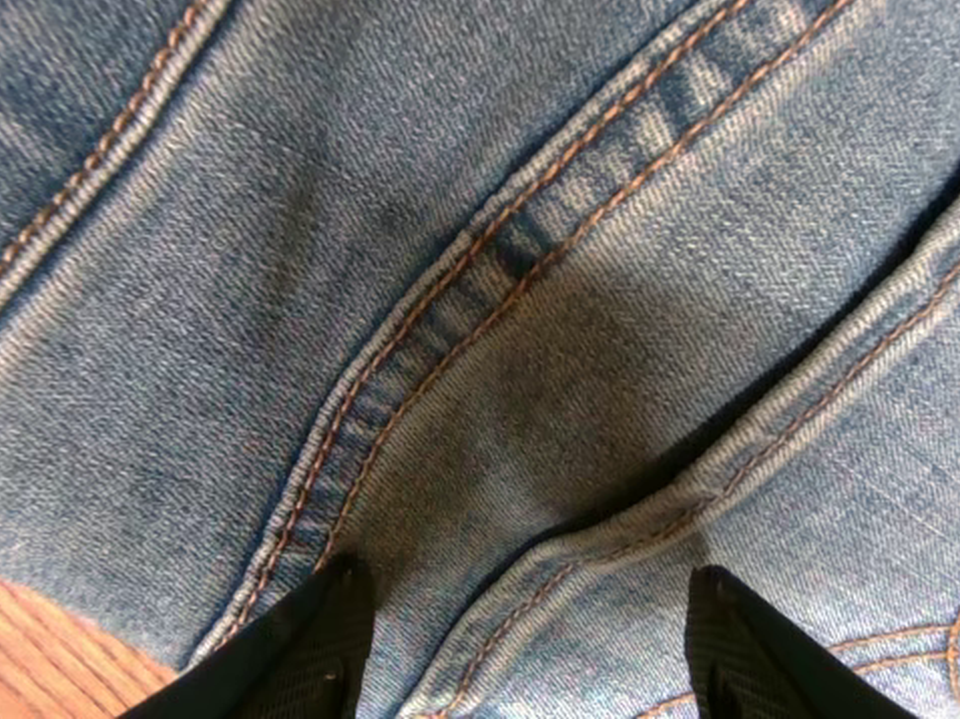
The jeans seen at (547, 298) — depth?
9.3 cm
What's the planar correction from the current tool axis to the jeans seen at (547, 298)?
0.3 cm to the right / 3.9 cm up
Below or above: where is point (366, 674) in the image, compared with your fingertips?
below
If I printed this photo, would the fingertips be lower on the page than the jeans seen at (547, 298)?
yes
